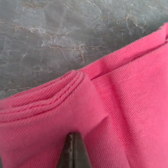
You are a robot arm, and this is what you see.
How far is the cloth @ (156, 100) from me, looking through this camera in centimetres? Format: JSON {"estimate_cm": 12.5}
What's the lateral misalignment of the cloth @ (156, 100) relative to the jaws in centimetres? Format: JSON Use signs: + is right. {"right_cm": 9.1}
